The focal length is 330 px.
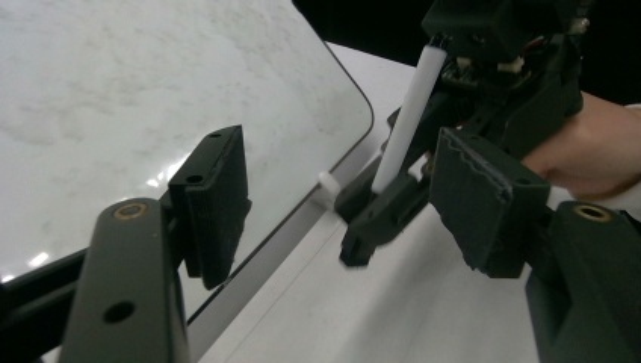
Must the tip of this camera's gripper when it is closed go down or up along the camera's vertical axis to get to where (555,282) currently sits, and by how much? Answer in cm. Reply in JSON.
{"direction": "down", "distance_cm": 2.6}

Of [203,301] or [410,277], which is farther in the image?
[410,277]

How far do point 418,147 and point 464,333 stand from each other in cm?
13.5

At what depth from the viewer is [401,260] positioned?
0.263 meters

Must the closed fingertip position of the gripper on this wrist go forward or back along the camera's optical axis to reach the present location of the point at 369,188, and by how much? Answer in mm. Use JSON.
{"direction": "forward", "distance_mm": 79}

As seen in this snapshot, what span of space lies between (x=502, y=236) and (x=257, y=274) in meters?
0.206

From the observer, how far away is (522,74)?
6.06 inches

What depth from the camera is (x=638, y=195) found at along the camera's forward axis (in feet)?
0.606

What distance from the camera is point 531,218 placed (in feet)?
0.250

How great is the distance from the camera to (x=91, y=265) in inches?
2.37

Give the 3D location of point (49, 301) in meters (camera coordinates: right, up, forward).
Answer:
(-0.054, -0.024, 0.064)

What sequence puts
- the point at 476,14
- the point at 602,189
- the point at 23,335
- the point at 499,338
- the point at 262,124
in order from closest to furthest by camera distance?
the point at 23,335
the point at 476,14
the point at 602,189
the point at 499,338
the point at 262,124

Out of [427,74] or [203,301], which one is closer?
[427,74]

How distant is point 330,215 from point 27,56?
0.759 feet

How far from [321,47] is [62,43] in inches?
8.32

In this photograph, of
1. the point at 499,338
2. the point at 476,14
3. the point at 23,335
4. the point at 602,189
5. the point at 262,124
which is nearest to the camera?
the point at 23,335

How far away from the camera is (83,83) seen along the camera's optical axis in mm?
201

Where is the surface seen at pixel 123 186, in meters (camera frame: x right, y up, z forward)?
(-0.120, -0.003, 0.198)

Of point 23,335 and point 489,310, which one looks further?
point 489,310

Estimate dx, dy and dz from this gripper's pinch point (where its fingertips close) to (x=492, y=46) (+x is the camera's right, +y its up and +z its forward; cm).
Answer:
(7.2, 5.6, 3.9)

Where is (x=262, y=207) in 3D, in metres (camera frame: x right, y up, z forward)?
(-0.044, -0.019, 0.245)

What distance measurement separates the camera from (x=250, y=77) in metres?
0.272

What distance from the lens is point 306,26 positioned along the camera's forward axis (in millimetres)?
327

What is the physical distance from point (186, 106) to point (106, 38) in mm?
65

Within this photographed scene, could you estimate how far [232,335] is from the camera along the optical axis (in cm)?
22.1

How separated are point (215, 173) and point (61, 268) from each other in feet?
0.128

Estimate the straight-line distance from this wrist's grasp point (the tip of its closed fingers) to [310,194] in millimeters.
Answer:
166
